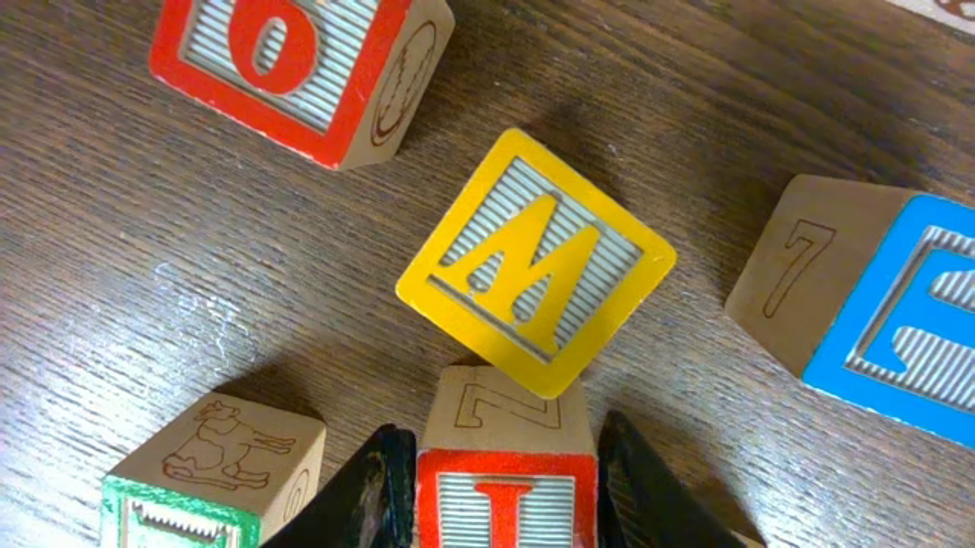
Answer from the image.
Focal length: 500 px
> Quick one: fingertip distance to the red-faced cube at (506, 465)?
1.9 cm
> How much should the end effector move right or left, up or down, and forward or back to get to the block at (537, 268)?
Right by 0.8 cm / up by 4.2 cm / back by 0.7 cm
